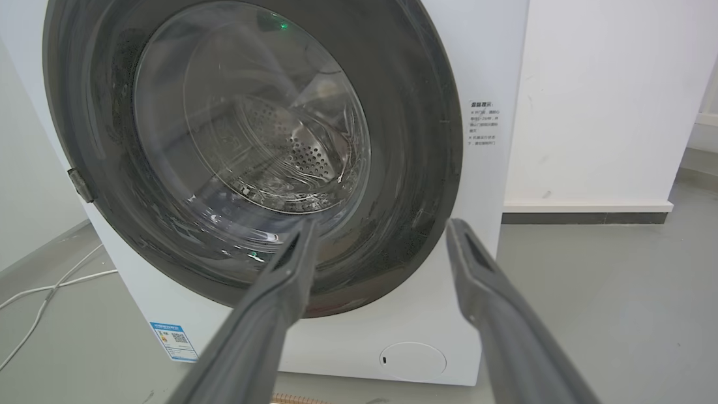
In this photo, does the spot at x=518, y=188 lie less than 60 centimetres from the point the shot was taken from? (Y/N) N
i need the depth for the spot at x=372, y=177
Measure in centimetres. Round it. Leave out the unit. 38
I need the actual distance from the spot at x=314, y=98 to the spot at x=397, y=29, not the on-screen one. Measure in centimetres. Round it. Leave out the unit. 16
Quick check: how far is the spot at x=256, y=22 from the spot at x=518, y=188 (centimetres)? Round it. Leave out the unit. 89
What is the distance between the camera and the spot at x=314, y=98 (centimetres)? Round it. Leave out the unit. 41
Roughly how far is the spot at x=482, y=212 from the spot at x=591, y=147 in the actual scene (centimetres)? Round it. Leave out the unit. 73
